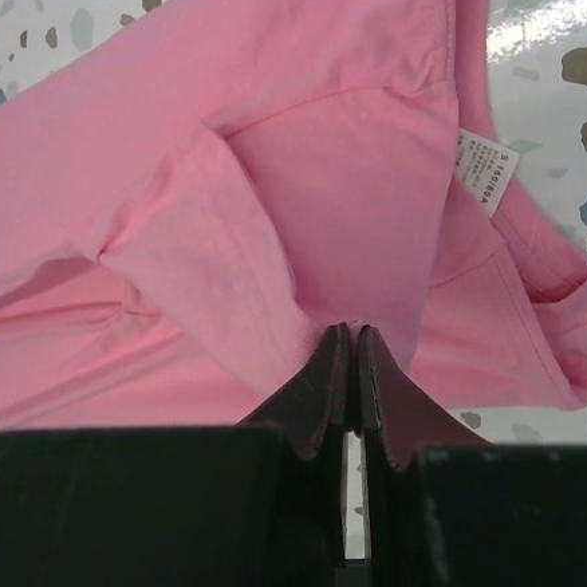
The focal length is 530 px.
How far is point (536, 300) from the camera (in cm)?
23.5
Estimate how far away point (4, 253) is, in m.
0.331
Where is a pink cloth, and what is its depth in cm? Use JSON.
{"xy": [148, 235], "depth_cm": 25.5}
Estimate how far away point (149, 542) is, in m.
0.030
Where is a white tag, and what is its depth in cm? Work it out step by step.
Pixel: (487, 164)
Opposite edges: (456, 164), (505, 185)
Size in the image = sqrt((505 - 456)^2 + (185 - 164)^2) = 53 px
Actual size ≈ 2.3 cm
Distance = focal length * actual size / size in the image = 530 * 2.3 / 53 = 23.0 cm
